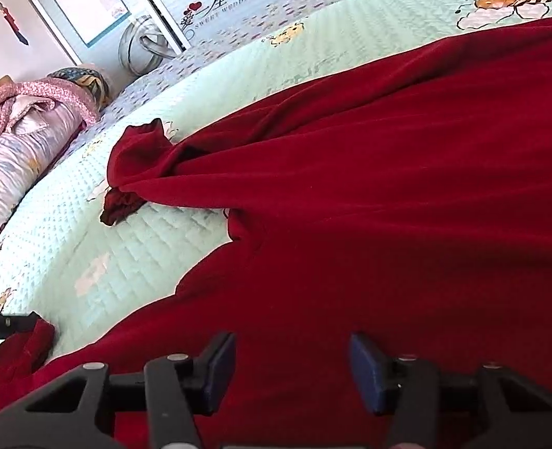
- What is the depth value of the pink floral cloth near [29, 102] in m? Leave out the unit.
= 1.17
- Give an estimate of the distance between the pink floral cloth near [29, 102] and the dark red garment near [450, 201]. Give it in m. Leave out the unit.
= 1.48
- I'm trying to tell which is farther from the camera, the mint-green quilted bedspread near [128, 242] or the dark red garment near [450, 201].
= mint-green quilted bedspread
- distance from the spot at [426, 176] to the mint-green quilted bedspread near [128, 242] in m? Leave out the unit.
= 0.27
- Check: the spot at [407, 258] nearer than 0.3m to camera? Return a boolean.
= true
